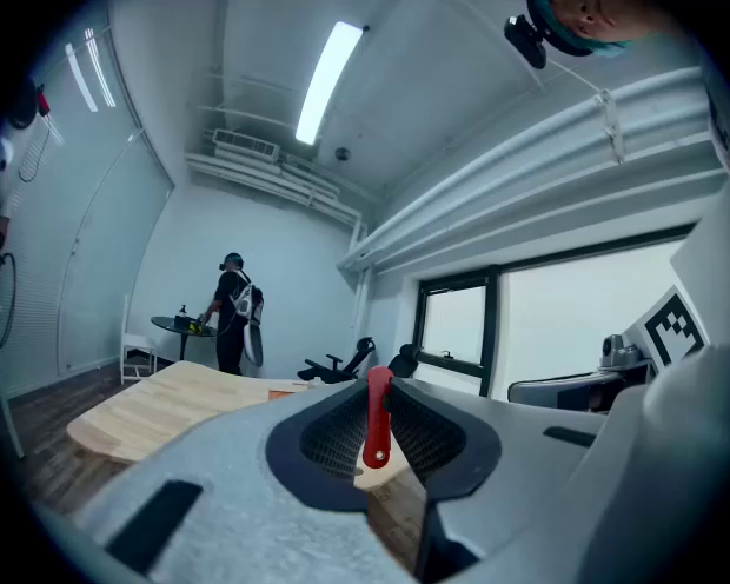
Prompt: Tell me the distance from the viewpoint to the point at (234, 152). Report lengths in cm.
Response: 164.3 cm

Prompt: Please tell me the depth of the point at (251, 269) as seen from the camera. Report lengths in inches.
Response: 86.0 in

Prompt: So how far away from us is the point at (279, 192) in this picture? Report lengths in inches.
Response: 86.4 in

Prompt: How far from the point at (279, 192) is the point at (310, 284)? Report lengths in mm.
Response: 1397 mm

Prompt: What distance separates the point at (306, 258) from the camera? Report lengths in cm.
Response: 258.1 cm

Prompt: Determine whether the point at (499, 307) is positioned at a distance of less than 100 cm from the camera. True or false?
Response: false

